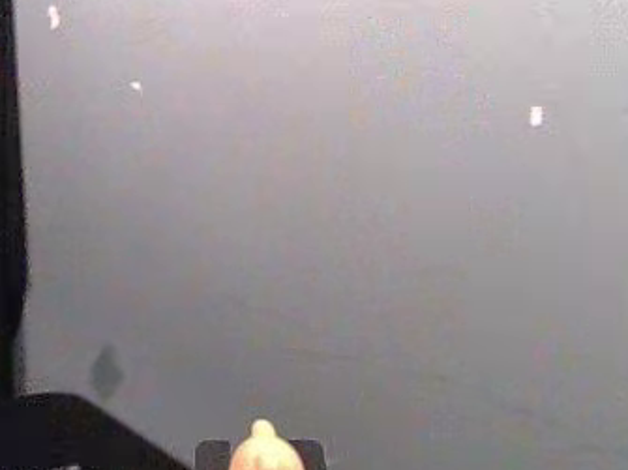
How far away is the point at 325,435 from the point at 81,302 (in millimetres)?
389

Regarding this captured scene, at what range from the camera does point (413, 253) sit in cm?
52.8

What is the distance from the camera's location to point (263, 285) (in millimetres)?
636

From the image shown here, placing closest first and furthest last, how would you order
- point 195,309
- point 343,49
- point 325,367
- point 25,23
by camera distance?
point 343,49 → point 325,367 → point 195,309 → point 25,23

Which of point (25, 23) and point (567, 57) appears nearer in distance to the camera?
point (567, 57)

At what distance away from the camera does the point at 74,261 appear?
85.6 centimetres

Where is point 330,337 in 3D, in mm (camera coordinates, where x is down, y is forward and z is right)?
(81, 588, 12)

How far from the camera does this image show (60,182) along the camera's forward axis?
0.866 meters

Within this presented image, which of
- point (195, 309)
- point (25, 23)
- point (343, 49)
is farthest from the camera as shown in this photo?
point (25, 23)

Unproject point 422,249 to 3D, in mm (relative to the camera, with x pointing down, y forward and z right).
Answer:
(10, 521, 73)

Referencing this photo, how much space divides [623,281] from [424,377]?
6.05 inches

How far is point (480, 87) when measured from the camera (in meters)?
0.482

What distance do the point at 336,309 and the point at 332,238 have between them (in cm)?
5.5

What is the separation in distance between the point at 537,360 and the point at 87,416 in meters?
0.533

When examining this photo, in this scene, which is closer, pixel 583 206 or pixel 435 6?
pixel 583 206

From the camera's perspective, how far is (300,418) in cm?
61.7

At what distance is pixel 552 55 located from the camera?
0.449 meters

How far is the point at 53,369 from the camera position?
917 millimetres

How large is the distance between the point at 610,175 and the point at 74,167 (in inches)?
23.74

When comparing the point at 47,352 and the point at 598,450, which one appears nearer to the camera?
the point at 598,450

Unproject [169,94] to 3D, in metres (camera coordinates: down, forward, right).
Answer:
(-0.137, 0.705, -0.140)

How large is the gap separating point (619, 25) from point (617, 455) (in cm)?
24.2

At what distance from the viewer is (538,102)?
45.7 cm
